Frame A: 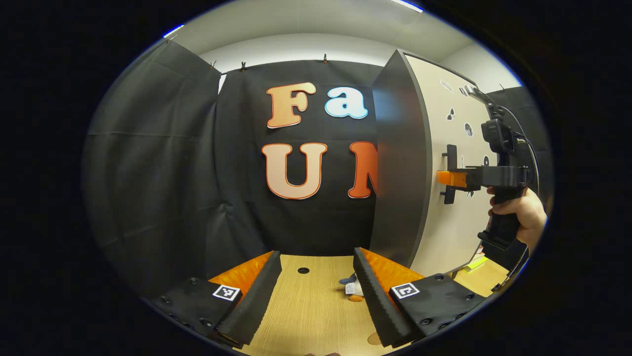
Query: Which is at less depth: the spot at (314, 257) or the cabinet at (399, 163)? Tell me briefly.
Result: The cabinet at (399, 163), it seems.
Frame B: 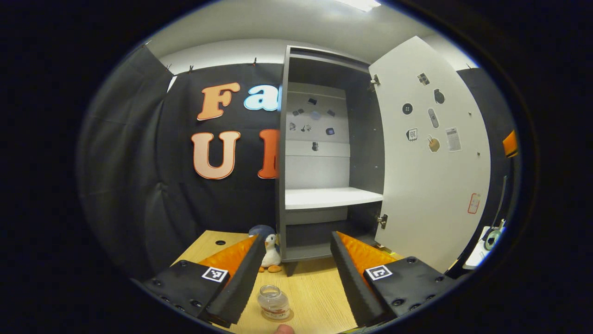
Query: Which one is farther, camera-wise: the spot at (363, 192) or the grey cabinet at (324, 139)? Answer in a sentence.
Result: The grey cabinet at (324, 139) is the more distant one.
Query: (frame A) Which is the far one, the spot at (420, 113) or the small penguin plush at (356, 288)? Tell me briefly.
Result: The small penguin plush at (356, 288).
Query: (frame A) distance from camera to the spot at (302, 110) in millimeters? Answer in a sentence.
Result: That's 768 mm.
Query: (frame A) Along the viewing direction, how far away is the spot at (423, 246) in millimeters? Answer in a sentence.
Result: It's about 300 mm away.
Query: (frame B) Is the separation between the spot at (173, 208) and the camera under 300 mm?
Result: no
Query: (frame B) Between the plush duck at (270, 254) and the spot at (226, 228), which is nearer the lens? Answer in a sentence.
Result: Pretty sure it's the plush duck at (270, 254).
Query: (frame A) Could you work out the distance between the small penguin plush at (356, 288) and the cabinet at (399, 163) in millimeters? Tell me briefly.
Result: Around 504 mm, point to point.
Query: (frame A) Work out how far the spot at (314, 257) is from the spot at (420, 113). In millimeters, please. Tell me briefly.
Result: Somewhere around 878 mm.
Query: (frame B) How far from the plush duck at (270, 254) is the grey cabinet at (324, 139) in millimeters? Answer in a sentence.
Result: I get 617 mm.
